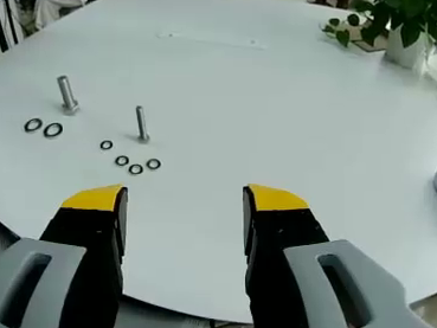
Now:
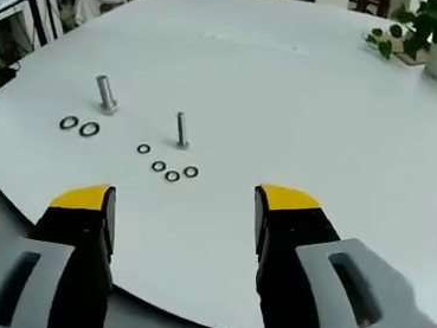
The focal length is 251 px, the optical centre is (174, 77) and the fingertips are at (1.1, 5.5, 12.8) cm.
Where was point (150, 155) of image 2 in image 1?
[113, 151]
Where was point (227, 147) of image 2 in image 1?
[189, 139]
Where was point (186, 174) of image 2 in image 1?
[149, 166]
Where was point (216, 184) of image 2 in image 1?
[181, 175]
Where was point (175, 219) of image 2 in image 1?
[143, 211]
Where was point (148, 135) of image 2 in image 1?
[110, 131]
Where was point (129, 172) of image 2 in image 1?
[94, 168]
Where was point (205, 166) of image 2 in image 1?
[167, 158]
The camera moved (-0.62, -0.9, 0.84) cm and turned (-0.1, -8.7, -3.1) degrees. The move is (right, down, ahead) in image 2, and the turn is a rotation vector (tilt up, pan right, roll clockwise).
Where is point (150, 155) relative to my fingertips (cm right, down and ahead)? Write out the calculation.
Match in image 1: (113, 151)
Lens distortion: small
With the camera's turn undone = (113, 151) rotated by (0.1, 8.7, 3.1) degrees = (148, 146)
Shift in y = 146 − 155 = -9 px, too small to triangulate
Depth by eye ≈ 34.4 cm
Right of the camera ≈ -3.4 cm
Down from the camera ≈ 11.2 cm
From the fingertips = (right, down, depth) − fingertips = (-3.4, 11.2, 34.4) − (1.1, 5.5, 12.8) = (-4.5, 5.7, 21.6) cm
Between the fingers? no
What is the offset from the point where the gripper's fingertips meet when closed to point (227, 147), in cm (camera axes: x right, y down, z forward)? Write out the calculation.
Match in image 1: (189, 139)
Lens distortion: small
With the camera's turn undone = (189, 139) rotated by (0.1, 8.7, 3.1) degrees = (224, 142)
Shift in y = 142 − 147 = -5 px, too small to triangulate
Depth by eye ≈ 34.8 cm
Right of the camera ≈ 7.7 cm
Down from the camera ≈ 10.2 cm
From the fingertips = (right, down, depth) − fingertips = (7.7, 10.2, 34.8) − (1.1, 5.5, 12.8) = (6.6, 4.7, 22.0) cm
Between the fingers? no
